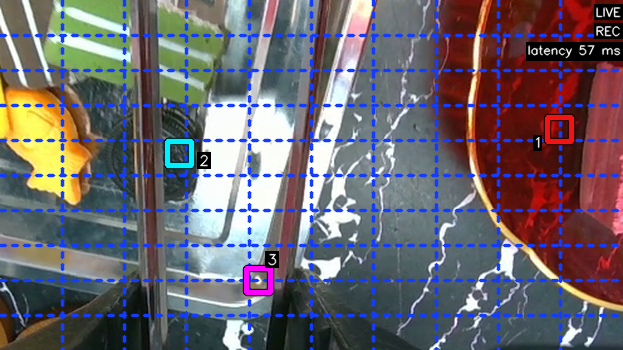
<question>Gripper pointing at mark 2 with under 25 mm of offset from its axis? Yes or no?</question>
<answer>no</answer>
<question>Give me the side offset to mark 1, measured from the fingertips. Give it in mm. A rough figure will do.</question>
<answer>That's 159 mm to the right.</answer>
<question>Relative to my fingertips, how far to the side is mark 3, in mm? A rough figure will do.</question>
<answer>Estimate: 16 mm to the right.</answer>
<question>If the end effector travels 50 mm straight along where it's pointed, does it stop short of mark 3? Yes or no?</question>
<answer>yes</answer>
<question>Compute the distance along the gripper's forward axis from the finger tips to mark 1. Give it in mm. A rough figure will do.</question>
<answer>About 97 mm along the axis.</answer>
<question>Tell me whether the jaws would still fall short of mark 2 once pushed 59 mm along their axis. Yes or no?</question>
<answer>yes</answer>
